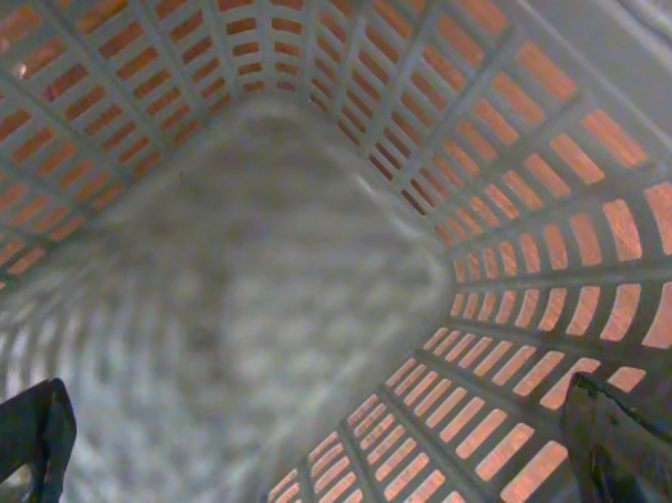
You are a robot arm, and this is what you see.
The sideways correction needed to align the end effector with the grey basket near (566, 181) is 11 cm to the right.
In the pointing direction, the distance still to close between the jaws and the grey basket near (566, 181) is 13 cm.
